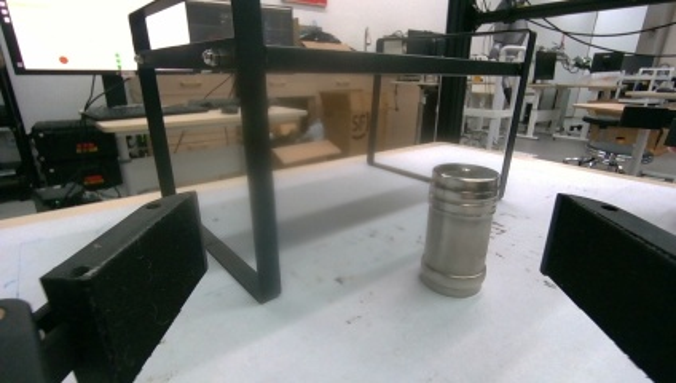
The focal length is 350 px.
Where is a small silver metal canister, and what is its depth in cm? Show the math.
Location: (463, 185)
Opposite edges: (428, 225), (488, 234)
Size in the image = sqrt((488 - 428)^2 + (234 - 225)^2) = 61 px
Real size ≈ 3.6 cm
Distance = focal length * real size / size in the image = 350 * 3.6 / 61 = 20.7 cm
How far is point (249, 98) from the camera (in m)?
0.17
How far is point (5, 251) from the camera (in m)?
0.27
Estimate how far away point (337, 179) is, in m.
0.47
